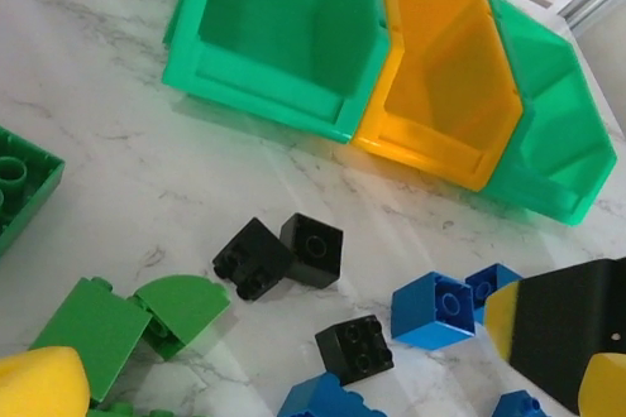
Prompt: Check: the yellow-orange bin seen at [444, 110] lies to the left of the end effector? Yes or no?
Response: No

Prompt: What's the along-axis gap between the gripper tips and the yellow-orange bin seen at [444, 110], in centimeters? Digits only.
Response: 33.4

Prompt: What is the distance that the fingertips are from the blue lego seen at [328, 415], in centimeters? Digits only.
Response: 14.2

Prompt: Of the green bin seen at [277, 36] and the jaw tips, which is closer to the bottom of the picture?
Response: The jaw tips

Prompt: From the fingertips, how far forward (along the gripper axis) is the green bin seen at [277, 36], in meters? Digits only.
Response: 0.323

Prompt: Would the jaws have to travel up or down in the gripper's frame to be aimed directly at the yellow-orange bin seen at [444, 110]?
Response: down

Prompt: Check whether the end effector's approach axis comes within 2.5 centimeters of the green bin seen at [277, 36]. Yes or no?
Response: No

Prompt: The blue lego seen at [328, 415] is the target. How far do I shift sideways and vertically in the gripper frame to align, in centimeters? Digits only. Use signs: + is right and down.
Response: [-0.3, 11.4]

